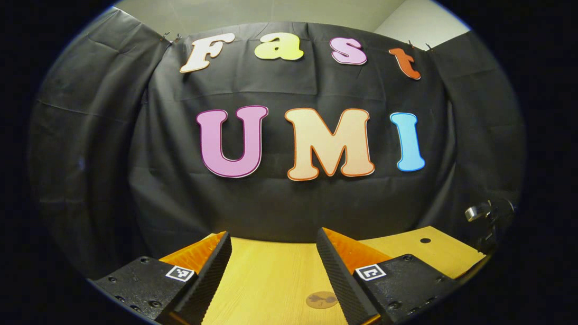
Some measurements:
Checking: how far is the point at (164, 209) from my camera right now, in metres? about 0.609 metres
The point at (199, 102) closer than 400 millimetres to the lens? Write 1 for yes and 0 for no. 0
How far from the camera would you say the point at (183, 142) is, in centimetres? about 63.1 centimetres
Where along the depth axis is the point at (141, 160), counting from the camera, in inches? about 24.0 inches
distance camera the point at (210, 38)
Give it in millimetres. about 714 millimetres
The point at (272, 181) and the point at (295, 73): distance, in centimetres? about 53.7 centimetres
